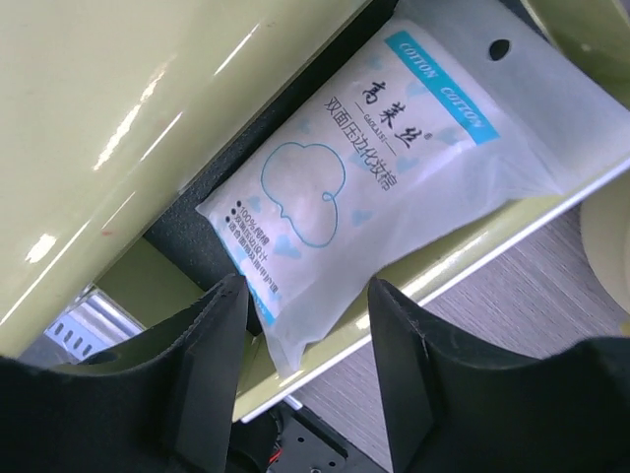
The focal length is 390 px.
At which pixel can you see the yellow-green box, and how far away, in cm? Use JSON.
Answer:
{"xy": [148, 118], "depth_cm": 10.3}

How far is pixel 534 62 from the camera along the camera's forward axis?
5.61 inches

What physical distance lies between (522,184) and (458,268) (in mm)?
40

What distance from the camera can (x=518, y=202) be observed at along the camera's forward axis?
149 millimetres

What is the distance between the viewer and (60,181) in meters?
0.12

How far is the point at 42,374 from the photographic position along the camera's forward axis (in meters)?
0.04

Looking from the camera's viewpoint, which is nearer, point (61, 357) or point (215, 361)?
point (215, 361)

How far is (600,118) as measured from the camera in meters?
0.14

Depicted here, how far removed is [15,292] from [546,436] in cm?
15.6

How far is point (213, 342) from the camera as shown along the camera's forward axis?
0.10 metres

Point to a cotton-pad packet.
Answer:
(374, 168)

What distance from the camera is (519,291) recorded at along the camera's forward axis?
294 millimetres

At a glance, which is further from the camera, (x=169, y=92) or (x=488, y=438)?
(x=169, y=92)

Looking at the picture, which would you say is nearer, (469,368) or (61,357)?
(469,368)

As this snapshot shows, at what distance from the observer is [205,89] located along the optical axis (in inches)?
4.06

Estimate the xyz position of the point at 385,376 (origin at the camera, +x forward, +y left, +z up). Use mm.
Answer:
(115, -21, -41)

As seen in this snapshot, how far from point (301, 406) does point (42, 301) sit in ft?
0.91

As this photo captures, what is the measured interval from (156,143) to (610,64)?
0.18 m

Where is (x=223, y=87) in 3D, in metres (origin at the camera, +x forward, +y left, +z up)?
(0.105, 0.025, 0.041)
